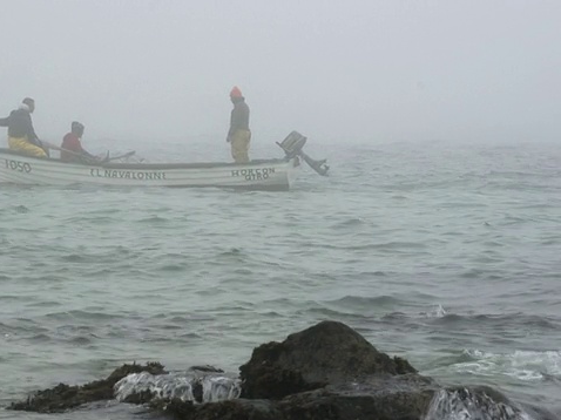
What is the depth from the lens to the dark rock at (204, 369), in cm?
1413.1
